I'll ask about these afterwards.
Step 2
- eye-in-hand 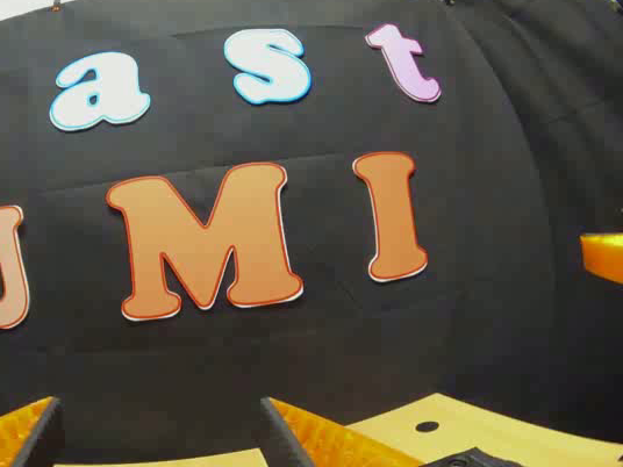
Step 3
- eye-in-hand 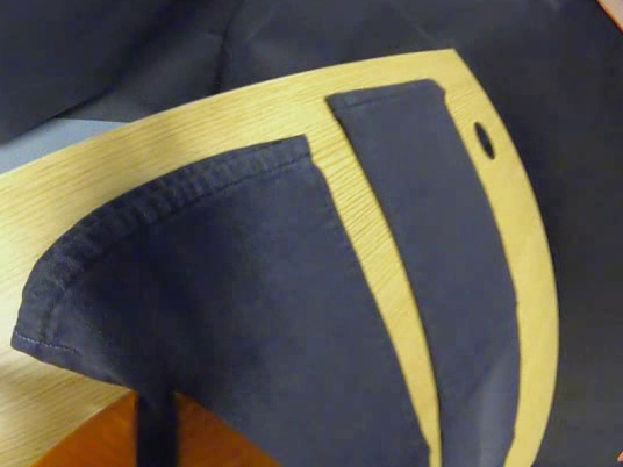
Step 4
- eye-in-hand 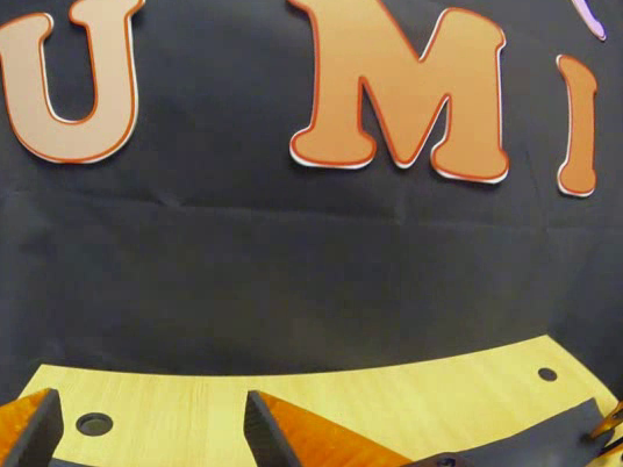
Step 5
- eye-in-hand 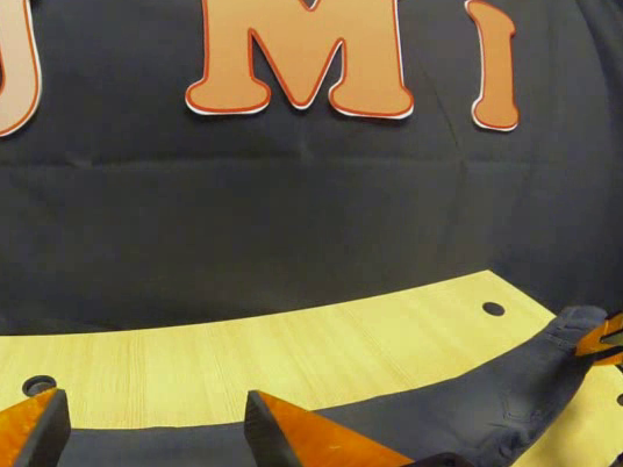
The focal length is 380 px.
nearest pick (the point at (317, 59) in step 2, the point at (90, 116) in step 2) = point at (90, 116) in step 2
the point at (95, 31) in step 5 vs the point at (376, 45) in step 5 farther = point at (376, 45) in step 5
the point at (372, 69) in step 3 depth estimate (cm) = 29.0
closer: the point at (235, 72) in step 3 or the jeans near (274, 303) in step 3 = jeans near (274, 303) in step 3
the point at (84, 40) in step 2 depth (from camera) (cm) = 72.9
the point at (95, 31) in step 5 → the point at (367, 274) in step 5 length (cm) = 67.6
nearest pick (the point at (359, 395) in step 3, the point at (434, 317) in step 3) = point at (359, 395) in step 3
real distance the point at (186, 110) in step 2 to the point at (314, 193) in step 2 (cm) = 34.2
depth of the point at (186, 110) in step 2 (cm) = 74.4
